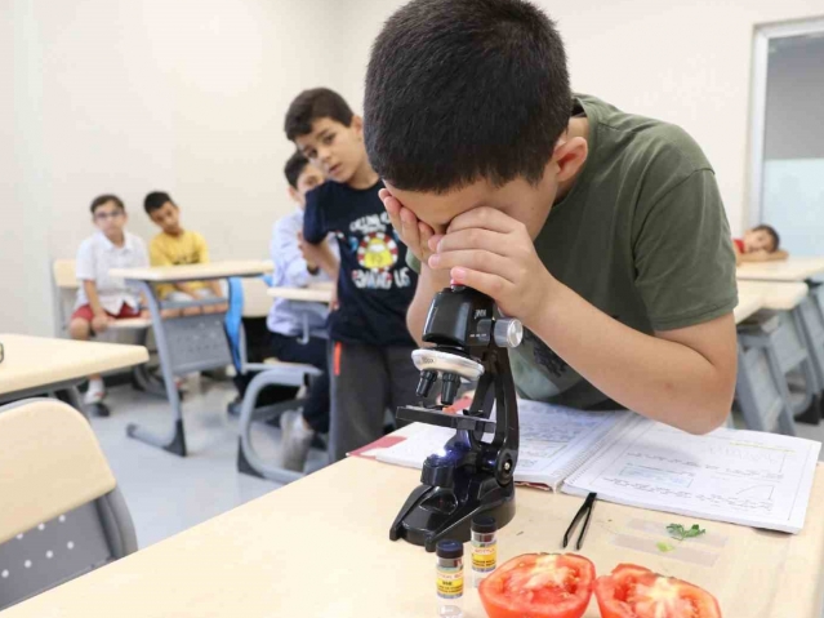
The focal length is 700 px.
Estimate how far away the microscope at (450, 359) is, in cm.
71.4
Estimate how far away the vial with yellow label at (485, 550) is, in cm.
62.5
